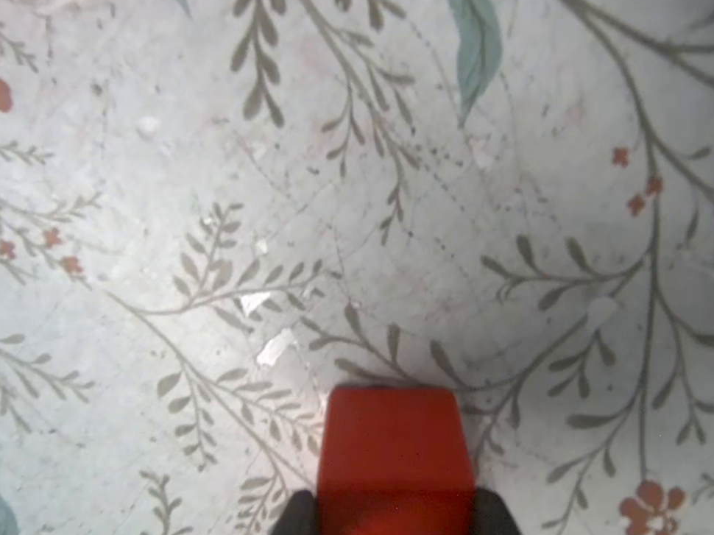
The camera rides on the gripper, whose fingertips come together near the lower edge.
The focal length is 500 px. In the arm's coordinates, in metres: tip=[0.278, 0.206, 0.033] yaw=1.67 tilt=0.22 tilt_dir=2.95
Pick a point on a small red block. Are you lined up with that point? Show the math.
Small red block: at (394, 456)
Spot straight below the gripper: (402, 522)
Gap right in the image ≈ -0.002 m
Gap up in the image ≈ 0.013 m
Image right, in the arm's axes = (cos(yaw), sin(yaw)) = (cos(1.67), sin(1.67)) = (-0.099, 0.995)
Image up, in the arm's axes = (-sin(yaw), cos(yaw)) = (-0.995, -0.099)
Move = gap right × image right + gap up × image up = -0.002 × (-0.099, 0.995) + 0.013 × (-0.995, -0.099) = (-0.013, -0.003) m
New position = tip + move = (0.278, 0.206) + (-0.013, -0.003) = (0.265, 0.203) m
Length of the move = √((-0.013)² + (-0.003)²) = 0.013 m
Lined up (within 0.02 m)? 0.013 < 0.02, so yes
